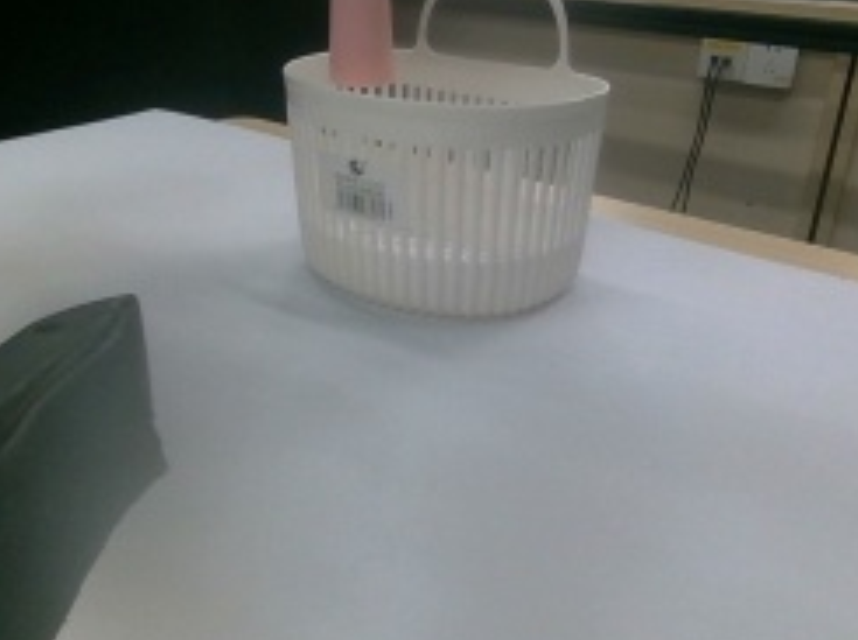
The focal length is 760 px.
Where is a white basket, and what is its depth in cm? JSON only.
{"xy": [443, 159], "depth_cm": 31.4}
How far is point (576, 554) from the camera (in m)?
0.221
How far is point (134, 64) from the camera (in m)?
1.224
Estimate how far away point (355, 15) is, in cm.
36.8
